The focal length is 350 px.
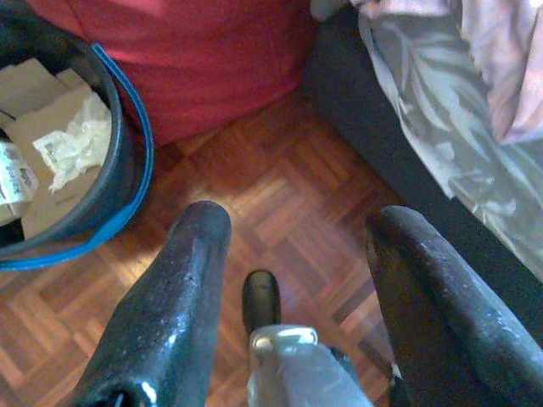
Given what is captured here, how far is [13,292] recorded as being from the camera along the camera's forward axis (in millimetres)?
628

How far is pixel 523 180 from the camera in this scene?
42.7cm

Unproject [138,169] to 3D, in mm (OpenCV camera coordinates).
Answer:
(-213, -53, 540)

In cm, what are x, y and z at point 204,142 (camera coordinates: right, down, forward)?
(-14.3, -12.4, 70.2)

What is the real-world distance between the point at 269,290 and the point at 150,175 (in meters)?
0.298

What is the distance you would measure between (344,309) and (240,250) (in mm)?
234

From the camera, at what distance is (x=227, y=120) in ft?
2.260

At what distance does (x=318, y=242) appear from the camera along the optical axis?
2.274ft

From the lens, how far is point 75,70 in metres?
0.492

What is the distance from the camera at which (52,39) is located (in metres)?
0.450

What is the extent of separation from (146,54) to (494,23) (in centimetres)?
39.8

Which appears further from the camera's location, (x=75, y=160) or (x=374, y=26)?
(x=75, y=160)

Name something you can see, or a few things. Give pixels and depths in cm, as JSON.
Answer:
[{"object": "wooden parquet floor", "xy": [280, 195], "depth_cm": 70.1}]

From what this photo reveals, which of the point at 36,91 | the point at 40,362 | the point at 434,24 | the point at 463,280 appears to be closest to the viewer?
the point at 463,280

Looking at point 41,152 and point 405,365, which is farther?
point 41,152

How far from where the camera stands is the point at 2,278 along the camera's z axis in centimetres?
63.0

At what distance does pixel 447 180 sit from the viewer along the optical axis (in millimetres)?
516

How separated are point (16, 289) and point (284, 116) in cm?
60.9
